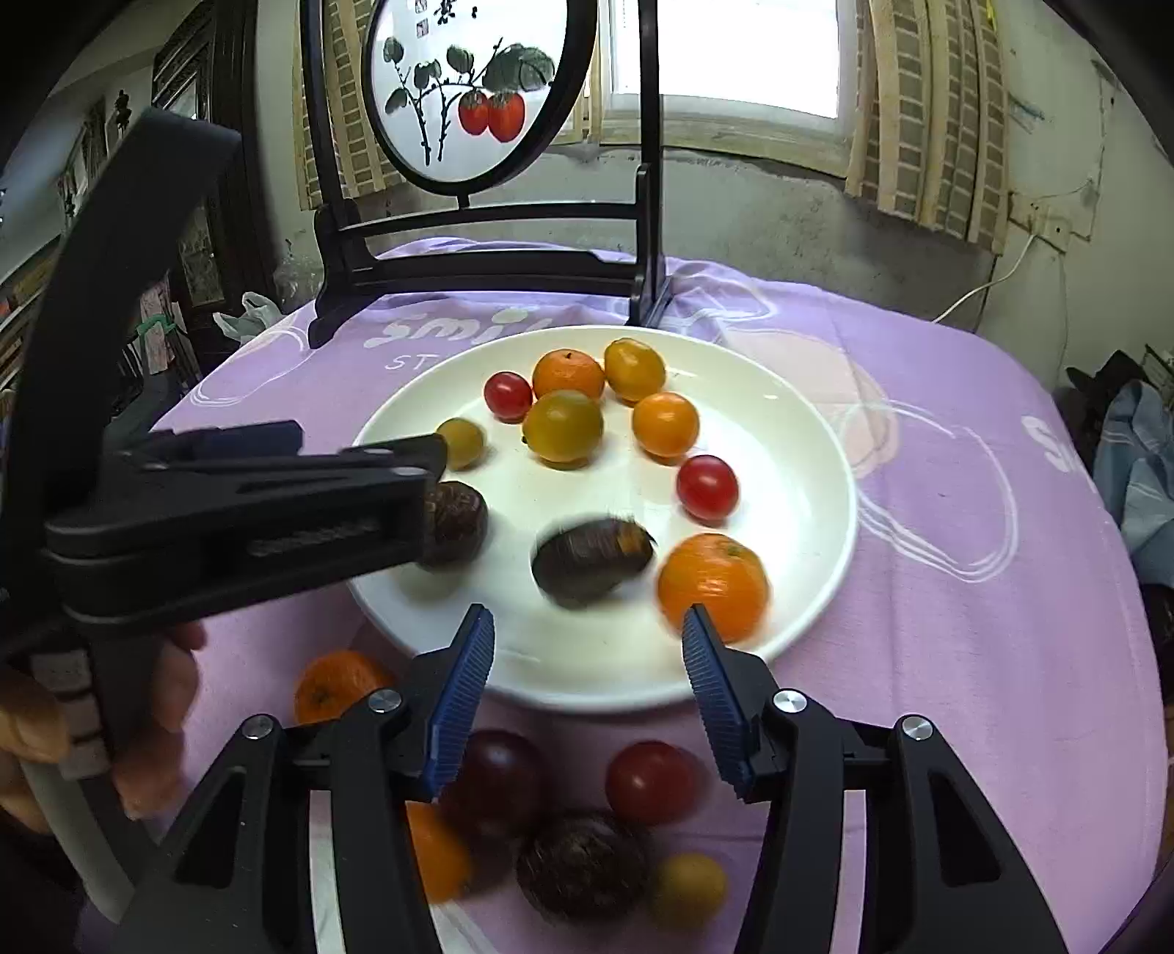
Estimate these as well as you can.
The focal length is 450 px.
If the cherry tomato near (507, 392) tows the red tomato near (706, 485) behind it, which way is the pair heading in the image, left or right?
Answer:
left
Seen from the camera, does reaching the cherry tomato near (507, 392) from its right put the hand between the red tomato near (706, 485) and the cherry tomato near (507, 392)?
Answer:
yes
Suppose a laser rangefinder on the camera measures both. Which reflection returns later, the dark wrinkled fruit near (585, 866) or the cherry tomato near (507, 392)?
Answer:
the cherry tomato
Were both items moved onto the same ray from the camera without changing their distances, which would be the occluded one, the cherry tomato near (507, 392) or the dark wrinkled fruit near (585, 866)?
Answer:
the cherry tomato
